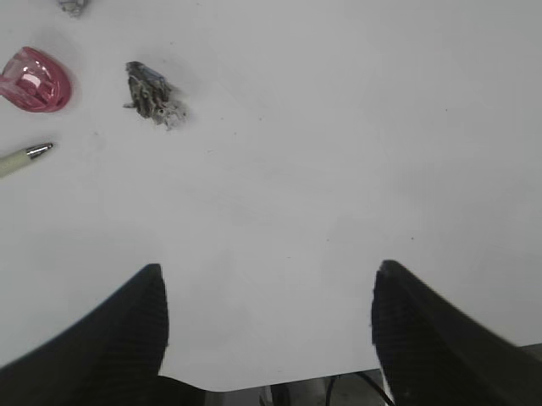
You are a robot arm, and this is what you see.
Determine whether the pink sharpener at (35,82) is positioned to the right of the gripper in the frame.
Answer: No.
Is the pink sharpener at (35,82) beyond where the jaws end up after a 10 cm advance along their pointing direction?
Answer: Yes.
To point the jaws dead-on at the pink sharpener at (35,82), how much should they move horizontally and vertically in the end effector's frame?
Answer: 15.1 cm left / 2.2 cm up.
